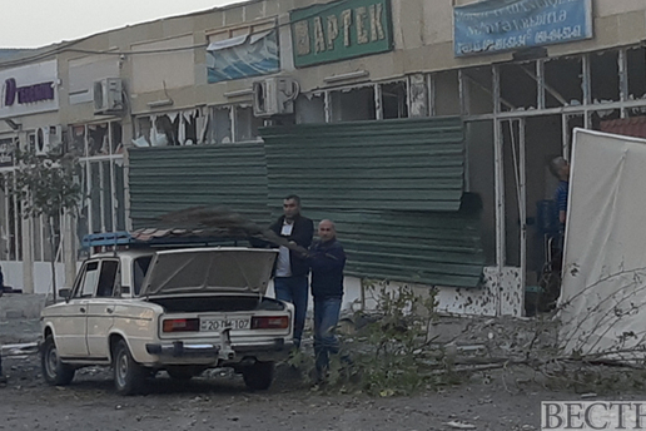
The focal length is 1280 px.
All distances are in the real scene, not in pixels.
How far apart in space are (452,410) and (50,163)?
51.8ft

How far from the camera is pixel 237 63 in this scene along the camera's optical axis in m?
22.2

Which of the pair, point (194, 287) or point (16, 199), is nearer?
point (194, 287)

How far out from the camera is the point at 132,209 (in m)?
25.0

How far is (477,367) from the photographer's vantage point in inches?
478

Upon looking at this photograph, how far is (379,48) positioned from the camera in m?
19.1

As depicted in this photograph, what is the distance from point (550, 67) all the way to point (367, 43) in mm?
3516

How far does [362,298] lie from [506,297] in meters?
2.17

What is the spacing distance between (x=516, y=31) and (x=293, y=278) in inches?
198

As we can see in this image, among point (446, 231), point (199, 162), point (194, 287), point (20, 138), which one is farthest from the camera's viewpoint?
point (20, 138)

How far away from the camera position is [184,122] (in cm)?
2399

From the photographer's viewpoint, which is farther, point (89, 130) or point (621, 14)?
point (89, 130)

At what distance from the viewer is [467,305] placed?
1791cm

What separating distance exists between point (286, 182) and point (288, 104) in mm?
1266

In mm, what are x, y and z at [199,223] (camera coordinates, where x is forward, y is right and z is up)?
(12712, -1225, -81)

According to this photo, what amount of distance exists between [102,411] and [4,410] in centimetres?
111

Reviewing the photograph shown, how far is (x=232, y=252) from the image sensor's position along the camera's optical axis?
1249 cm

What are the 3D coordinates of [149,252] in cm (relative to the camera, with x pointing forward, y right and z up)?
(1283, -174, -37)

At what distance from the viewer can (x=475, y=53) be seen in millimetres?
17380

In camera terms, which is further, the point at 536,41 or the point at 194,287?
the point at 536,41

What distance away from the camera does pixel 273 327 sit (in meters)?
12.5

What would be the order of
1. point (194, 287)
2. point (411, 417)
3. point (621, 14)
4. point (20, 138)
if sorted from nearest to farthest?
point (411, 417)
point (194, 287)
point (621, 14)
point (20, 138)

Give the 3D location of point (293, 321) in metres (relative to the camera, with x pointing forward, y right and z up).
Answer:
(12.85, -0.30, -1.06)
